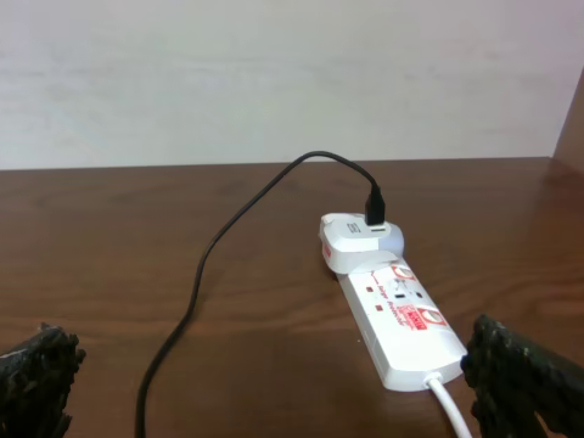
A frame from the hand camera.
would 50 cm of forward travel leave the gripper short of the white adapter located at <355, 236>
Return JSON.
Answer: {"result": false}
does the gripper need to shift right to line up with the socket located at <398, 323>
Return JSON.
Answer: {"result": true}
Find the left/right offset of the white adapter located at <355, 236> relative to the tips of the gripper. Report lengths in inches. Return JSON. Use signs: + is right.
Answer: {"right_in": 3.2}
